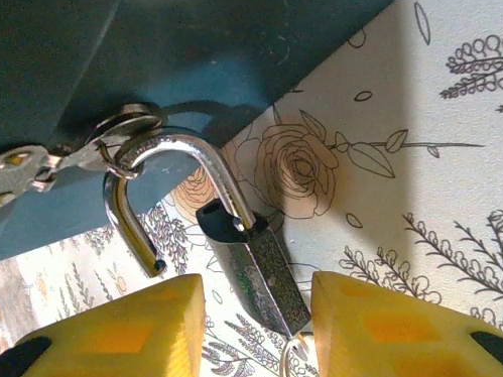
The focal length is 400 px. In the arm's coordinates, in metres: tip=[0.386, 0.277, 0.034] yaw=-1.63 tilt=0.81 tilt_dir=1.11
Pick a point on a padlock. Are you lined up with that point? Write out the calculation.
Padlock: at (265, 273)
Spot straight below the gripper: (275, 281)
Gap right in the image ~ -0.002 m
Gap up in the image ~ 0.002 m
Image right, in the arm's axes = (cos(yaw), sin(yaw)) = (cos(-1.63), sin(-1.63)) = (-0.059, -0.998)
Image up, in the arm's axes = (-sin(yaw), cos(yaw)) = (0.998, -0.059)
Move = gap right * image right + gap up * image up = -0.002 * (-0.059, -0.998) + 0.002 * (0.998, -0.059) = (0.002, 0.002) m
Target = tip + move = (0.386, 0.277) + (0.002, 0.002) = (0.388, 0.279) m
Length of the move = sqrt(0.002**2 + 0.002**2) = 0.003 m
Lined up (within 0.02 m)? 0.003 < 0.02, so yes
